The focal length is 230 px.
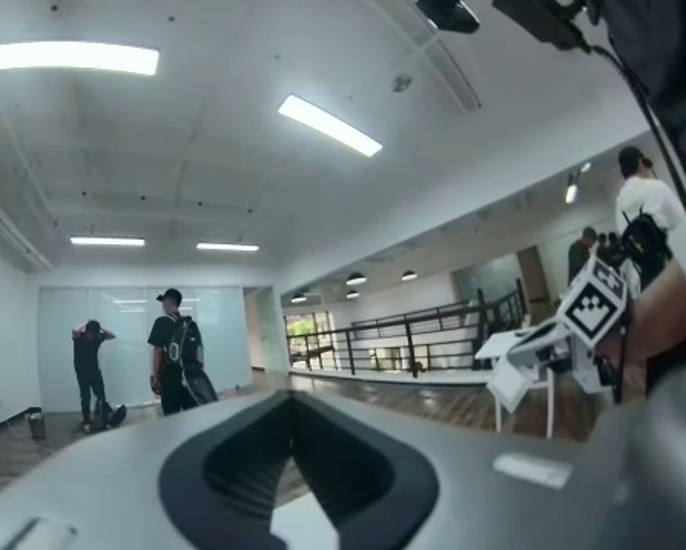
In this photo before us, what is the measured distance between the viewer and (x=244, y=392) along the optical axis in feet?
11.37

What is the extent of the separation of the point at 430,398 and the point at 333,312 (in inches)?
127.80

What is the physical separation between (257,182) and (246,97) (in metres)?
1.48

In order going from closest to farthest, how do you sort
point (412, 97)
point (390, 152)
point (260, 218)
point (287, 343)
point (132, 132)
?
point (132, 132) → point (412, 97) → point (390, 152) → point (260, 218) → point (287, 343)

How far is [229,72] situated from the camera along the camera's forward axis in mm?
1628

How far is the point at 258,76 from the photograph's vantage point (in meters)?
1.78

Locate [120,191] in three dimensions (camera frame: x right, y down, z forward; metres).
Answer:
(-3.121, -1.293, 2.299)

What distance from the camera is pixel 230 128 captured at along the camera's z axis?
2261 millimetres

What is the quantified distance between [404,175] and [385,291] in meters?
2.56

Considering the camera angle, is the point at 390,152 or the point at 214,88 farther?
the point at 390,152

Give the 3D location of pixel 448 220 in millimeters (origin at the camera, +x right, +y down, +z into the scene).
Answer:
(1310, -660, 2847)

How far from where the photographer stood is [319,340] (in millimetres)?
4799

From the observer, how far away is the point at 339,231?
13.240 feet

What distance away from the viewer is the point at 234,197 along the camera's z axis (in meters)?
3.48

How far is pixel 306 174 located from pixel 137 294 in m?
3.55

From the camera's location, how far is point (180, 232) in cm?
372.6

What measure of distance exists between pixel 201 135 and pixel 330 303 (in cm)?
430.5

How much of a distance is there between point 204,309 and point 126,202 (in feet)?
7.71

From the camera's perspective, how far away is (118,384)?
2391mm

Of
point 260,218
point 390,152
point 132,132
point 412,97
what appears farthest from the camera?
point 260,218

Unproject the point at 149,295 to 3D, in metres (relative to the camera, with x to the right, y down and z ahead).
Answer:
(-3.323, 0.350, 3.147)

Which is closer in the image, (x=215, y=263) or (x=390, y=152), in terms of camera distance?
(x=390, y=152)

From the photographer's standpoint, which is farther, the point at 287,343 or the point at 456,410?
the point at 287,343
